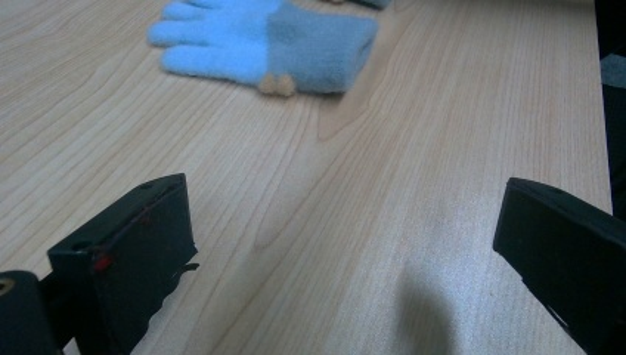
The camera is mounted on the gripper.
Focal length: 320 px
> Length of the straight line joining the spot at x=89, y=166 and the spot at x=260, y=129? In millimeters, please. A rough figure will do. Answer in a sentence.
The spot at x=89, y=166 and the spot at x=260, y=129 sit about 75 mm from each other.
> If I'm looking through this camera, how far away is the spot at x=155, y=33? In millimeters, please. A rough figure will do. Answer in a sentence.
The z-distance from the camera to the spot at x=155, y=33 is 185 mm.
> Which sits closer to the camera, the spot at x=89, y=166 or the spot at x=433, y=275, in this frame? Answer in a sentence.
Of the spot at x=89, y=166 and the spot at x=433, y=275, nearest the camera position is the spot at x=433, y=275.
